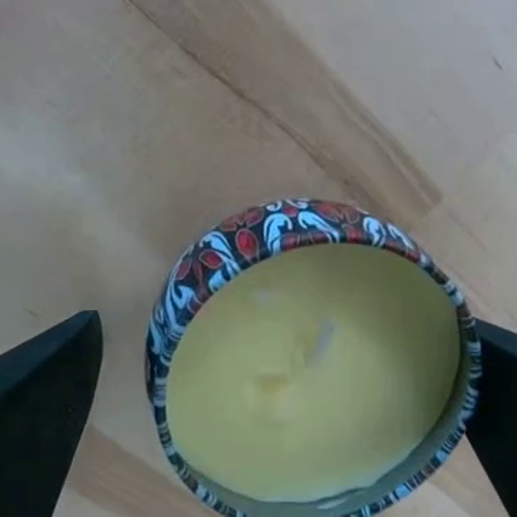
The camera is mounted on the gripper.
Compared with the fingertips, the patterned tealight at [310, 359] sits off to the side by 0.6 centimeters right.
